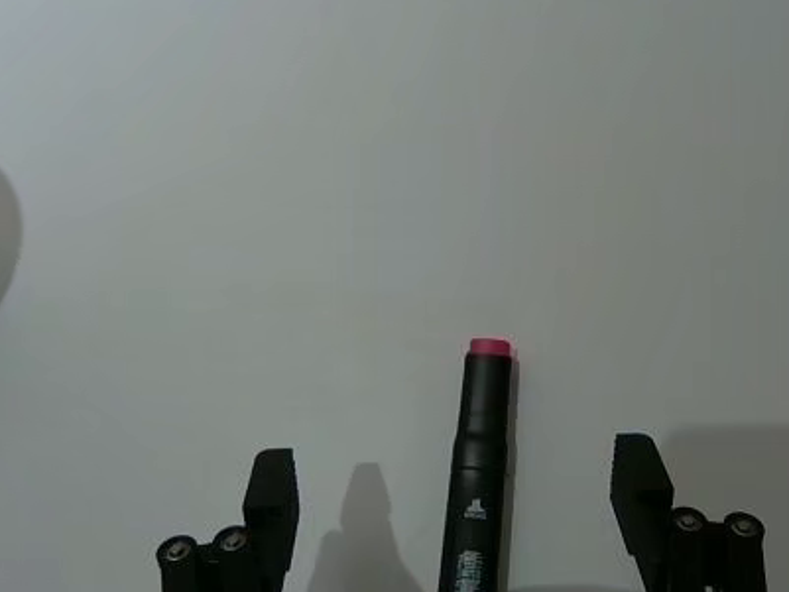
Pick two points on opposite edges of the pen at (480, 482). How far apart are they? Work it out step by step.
Physical size: about 1.5 cm
Edges: (451, 479), (507, 485)
Apparent size = sqrt((507 - 451)^2 + (485 - 479)^2) = 56 px
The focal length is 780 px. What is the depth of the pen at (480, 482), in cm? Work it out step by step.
Depth = focal length * physical size / apparent size = 780 * 1.5 / 56 = 20.9 cm
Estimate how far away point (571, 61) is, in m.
0.277
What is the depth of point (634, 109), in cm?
26.8
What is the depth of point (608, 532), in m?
0.217
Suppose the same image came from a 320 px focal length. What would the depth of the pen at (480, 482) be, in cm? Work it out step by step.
Depth = focal length * physical size / apparent size = 320 * 1.5 / 56 = 8.6 cm
